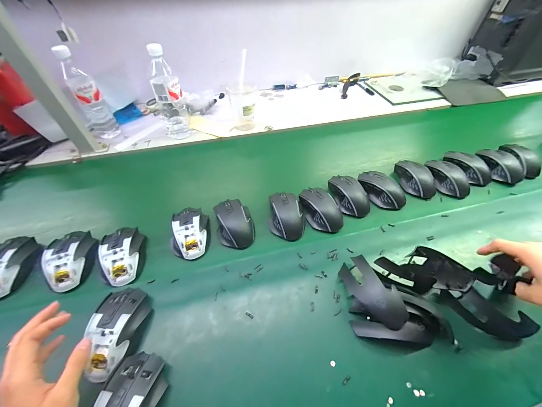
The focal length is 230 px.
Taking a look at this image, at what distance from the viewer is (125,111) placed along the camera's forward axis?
0.70m

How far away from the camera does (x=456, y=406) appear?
292mm

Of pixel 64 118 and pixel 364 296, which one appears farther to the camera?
pixel 64 118

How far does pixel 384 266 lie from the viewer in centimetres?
37.5

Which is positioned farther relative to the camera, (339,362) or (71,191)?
(71,191)

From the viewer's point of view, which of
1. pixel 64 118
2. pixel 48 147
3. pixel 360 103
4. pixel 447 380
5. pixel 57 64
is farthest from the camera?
pixel 360 103

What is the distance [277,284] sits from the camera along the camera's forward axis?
1.279 ft

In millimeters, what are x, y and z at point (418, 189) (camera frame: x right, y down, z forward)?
(339, -33, 525)

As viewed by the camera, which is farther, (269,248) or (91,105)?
(91,105)

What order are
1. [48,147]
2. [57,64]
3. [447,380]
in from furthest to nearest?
[48,147]
[57,64]
[447,380]

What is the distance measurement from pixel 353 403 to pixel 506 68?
3.874ft

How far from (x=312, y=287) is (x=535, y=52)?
1.15 m

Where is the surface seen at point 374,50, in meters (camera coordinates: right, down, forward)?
(0.396, -0.583, 0.872)

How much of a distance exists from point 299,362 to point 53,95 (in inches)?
28.65

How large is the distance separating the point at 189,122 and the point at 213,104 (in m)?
0.12

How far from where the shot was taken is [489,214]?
19.26 inches

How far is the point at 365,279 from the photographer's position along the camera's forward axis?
360 millimetres

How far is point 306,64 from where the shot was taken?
849mm

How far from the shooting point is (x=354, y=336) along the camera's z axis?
0.34 m

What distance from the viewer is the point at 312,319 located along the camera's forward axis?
0.36m

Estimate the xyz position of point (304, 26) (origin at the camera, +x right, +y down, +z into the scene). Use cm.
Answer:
(11.4, -59.6, 77.1)

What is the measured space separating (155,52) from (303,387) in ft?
2.33

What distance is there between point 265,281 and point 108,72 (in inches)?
27.53
